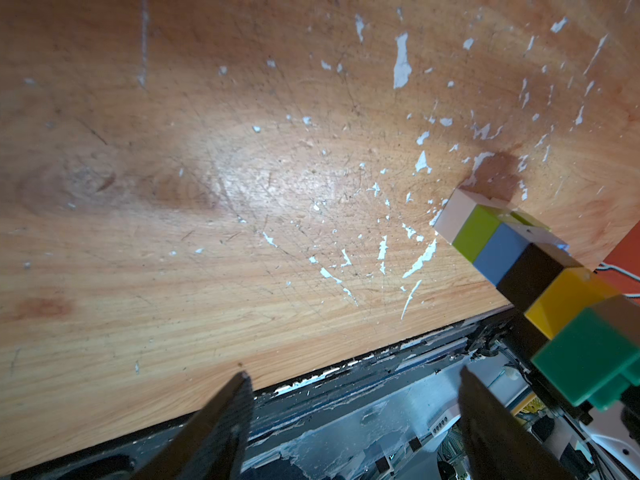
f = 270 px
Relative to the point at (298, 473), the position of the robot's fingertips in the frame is higher.
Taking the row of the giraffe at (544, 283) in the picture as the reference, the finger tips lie below it.
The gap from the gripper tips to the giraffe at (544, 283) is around 115 millimetres.
